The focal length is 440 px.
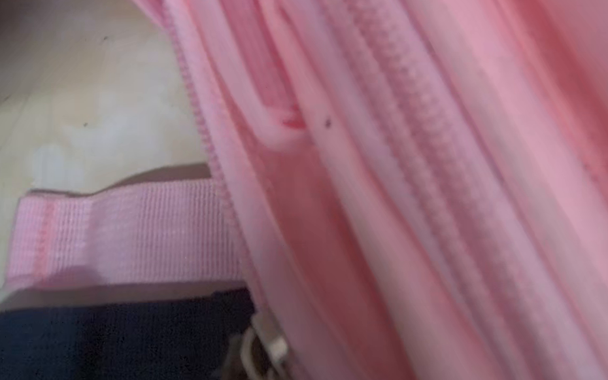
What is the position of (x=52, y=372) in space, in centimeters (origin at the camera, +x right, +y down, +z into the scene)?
(-6.7, 4.4, 11.7)

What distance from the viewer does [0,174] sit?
0.139 meters

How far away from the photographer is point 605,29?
63mm

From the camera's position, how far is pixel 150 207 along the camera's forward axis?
5.28 inches

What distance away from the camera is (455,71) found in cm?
6.3

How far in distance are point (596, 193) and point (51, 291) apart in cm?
13.5

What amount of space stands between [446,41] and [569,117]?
0.064 ft

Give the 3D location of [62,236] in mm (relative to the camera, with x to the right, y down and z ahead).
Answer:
(-75, 13, 133)

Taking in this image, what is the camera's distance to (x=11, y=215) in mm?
136

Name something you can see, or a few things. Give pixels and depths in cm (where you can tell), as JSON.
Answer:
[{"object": "pink strap", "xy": [123, 237], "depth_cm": 13.2}, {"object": "navy strap", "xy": [16, 369], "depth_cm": 11.7}, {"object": "zipper teeth", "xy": [382, 63]}]

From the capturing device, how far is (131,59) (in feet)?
0.491

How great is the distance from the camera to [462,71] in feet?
0.205

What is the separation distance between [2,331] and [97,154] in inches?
2.11

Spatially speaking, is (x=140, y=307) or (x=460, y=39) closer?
(x=460, y=39)

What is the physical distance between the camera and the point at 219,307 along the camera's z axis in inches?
4.89

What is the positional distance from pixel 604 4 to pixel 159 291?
4.71 inches

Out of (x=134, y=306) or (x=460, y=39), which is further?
(x=134, y=306)
